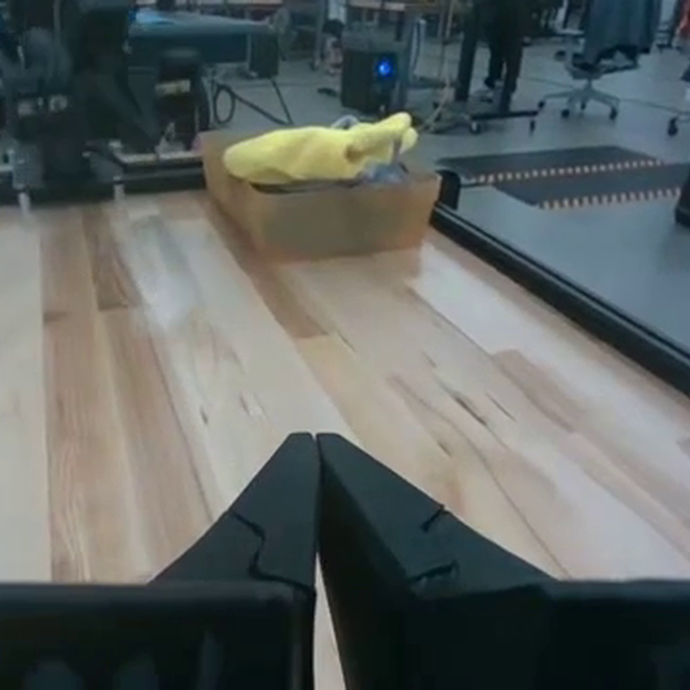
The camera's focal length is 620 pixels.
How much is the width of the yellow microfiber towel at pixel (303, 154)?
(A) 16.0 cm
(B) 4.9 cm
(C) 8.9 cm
B
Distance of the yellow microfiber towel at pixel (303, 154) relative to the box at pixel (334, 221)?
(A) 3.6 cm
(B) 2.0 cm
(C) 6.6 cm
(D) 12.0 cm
C
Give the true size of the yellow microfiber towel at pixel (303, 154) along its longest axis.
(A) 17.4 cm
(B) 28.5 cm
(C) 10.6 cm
A
